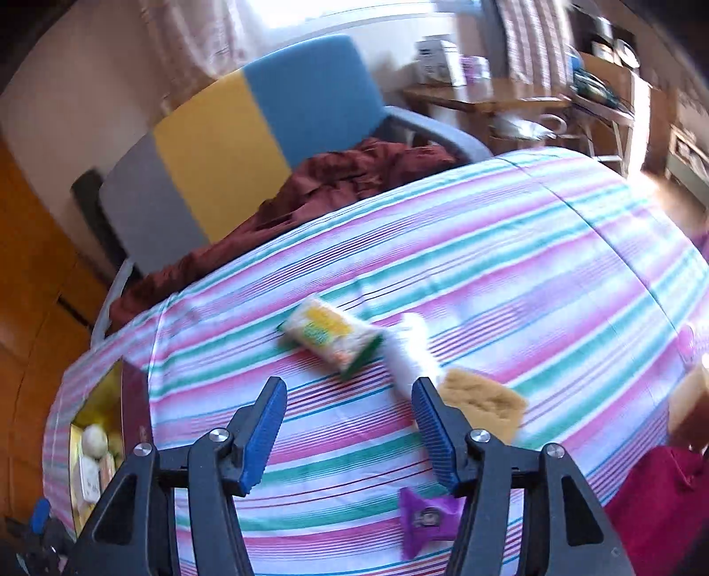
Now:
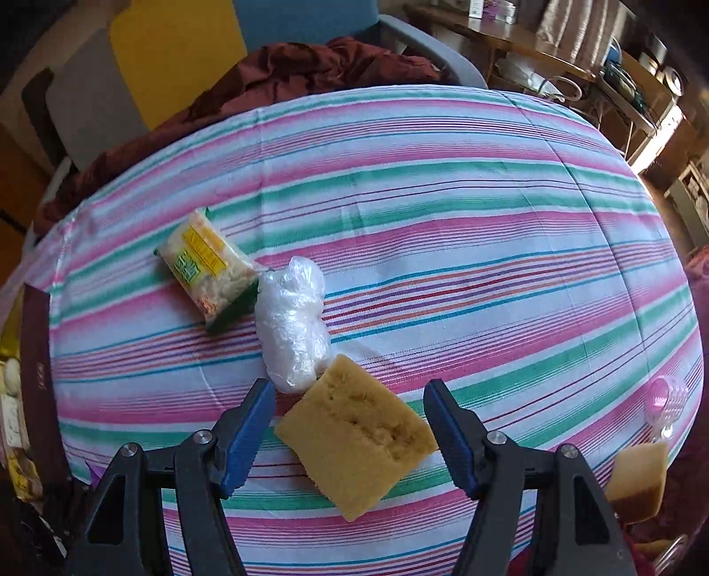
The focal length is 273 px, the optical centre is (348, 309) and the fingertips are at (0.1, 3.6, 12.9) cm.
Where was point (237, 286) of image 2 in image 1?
[363, 341]
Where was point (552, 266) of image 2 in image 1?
[571, 280]
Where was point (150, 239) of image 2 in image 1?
[264, 322]
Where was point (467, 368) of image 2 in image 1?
[532, 364]
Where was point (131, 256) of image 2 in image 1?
[247, 336]
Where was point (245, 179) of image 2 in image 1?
[340, 271]
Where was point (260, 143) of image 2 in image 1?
[342, 242]
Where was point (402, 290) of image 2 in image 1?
[476, 325]
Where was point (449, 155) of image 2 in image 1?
[482, 226]
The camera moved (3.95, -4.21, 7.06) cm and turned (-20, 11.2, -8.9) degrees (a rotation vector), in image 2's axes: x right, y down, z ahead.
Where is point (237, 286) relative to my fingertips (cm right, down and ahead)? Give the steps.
In image 1: (363, 341)
Lens distortion: too large to triangulate
Depth by eye ≈ 16.4 cm
Right of the camera ≈ -7.1 cm
Down from the camera ≈ -1.5 cm
Offset = (right, down, depth) - fingertips = (-7.1, -1.5, 16.4) - (0.1, 3.6, 12.9) = (-7.2, -5.1, 3.5) cm
Would the fingertips close on that exact spot? no
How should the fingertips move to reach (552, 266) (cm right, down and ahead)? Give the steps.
In image 1: (571, 280)
Lens distortion: too large to triangulate
Depth by eye ≈ 16.9 cm
Right of the camera ≈ 16.0 cm
Down from the camera ≈ -3.4 cm
Offset = (right, down, depth) - fingertips = (16.0, -3.4, 16.9) - (0.1, 3.6, 12.9) = (15.9, -7.0, 4.0) cm
Would the fingertips close on that exact spot? no
